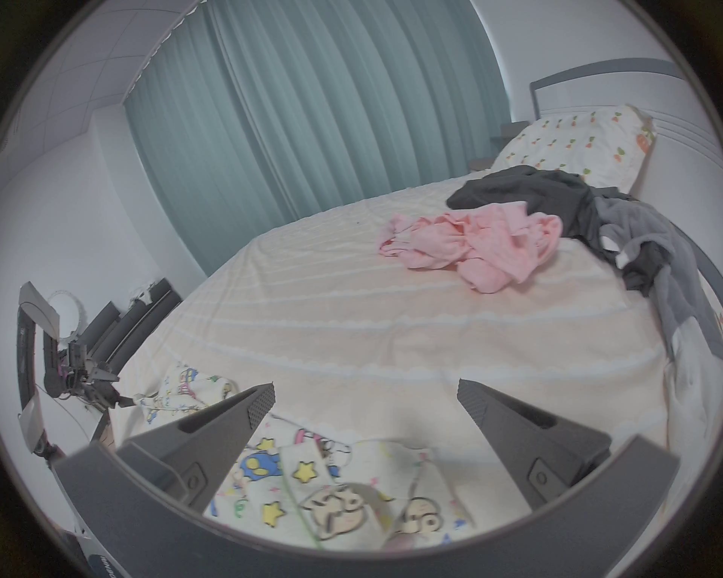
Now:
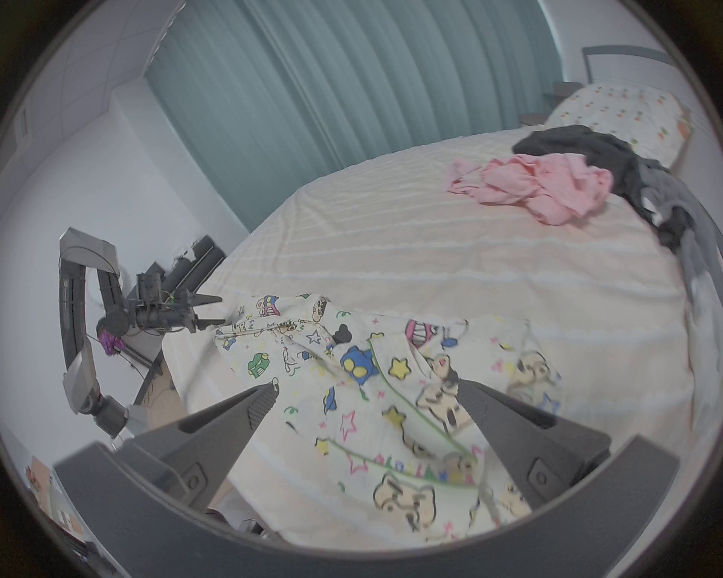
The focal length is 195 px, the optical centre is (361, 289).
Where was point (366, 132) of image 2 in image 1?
[321, 183]
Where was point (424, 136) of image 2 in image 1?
[376, 186]
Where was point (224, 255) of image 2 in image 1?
[179, 301]
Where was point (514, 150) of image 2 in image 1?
[448, 204]
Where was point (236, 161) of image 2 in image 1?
[196, 204]
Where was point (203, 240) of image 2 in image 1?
[160, 283]
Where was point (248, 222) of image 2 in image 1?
[206, 267]
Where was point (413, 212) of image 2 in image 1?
[338, 280]
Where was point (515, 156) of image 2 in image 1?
[444, 213]
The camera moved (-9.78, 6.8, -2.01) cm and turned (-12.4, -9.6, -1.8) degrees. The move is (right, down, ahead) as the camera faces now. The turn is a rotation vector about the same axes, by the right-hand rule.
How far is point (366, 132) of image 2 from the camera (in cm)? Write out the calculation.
In image 1: (321, 183)
Lens distortion: too large to triangulate
Depth by eye ≈ 114.4 cm
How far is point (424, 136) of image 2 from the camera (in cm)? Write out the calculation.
In image 1: (376, 186)
Lens distortion: too large to triangulate
Depth by eye ≈ 105.5 cm
